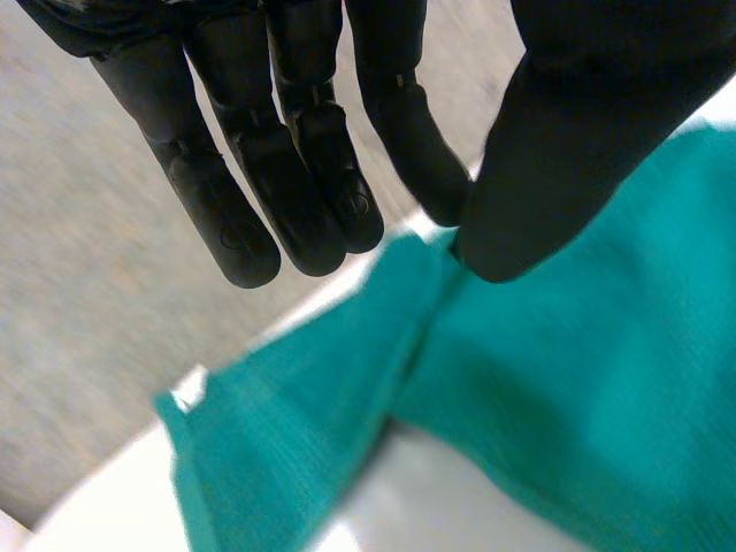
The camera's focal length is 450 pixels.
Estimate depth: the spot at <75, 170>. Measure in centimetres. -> 47.2 centimetres
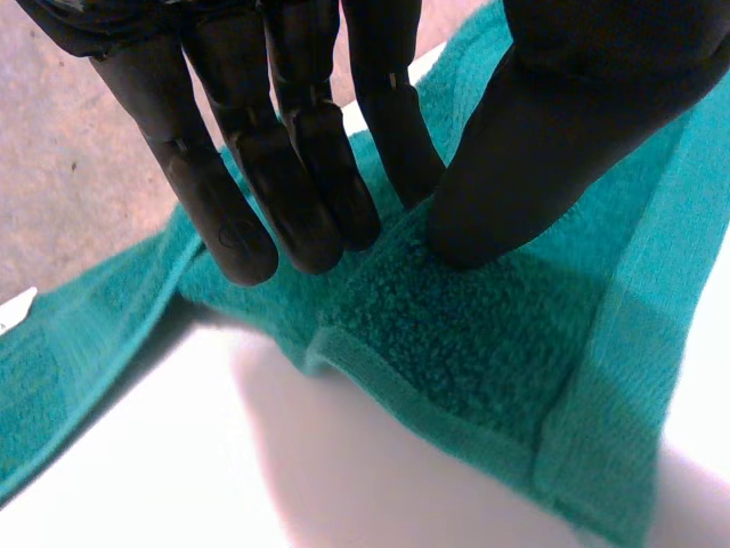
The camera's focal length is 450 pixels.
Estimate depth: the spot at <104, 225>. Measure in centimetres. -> 48.2 centimetres
